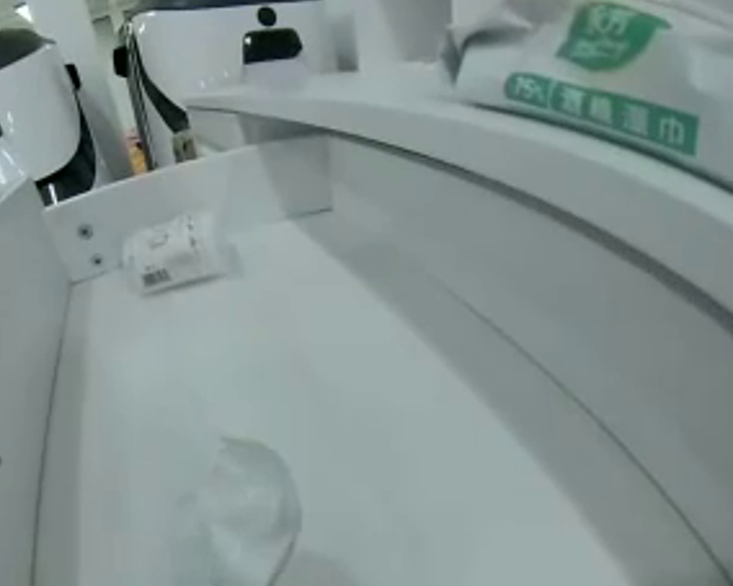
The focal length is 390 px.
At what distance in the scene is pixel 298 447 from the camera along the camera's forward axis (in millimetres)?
174

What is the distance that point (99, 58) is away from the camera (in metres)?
1.225

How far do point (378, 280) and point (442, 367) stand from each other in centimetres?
10.2

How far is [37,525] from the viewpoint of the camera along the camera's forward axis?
0.399ft

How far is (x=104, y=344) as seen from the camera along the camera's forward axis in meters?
0.245

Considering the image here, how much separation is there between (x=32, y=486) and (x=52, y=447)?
0.110 feet

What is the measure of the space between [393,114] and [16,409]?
23.5cm

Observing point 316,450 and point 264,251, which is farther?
point 264,251

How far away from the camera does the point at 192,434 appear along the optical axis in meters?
0.178

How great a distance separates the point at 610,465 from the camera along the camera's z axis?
168 mm

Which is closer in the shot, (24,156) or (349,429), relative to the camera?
(349,429)

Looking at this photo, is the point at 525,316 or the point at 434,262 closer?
the point at 525,316

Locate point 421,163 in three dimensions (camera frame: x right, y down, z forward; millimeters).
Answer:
(38, -86, 275)

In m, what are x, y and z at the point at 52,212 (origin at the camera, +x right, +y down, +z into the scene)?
(-0.281, -0.094, 0.297)

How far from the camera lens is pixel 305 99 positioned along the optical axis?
9.12 inches

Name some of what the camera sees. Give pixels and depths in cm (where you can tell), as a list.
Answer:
- crumpled wrapper (241, 515)
- open drawer (24, 406): 15.8 cm

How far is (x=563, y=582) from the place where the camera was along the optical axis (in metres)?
0.122

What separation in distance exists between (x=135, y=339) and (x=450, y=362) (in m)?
0.215
